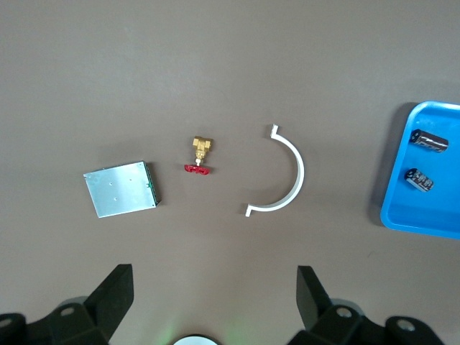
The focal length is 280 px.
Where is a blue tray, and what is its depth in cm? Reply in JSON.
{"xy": [411, 210], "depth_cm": 59.8}
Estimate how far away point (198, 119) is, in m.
0.568
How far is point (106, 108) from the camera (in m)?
0.568
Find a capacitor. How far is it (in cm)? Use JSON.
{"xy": [422, 138], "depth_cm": 53.6}
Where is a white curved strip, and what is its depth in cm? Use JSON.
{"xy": [280, 204], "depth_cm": 57.9}
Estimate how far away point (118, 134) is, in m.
0.580
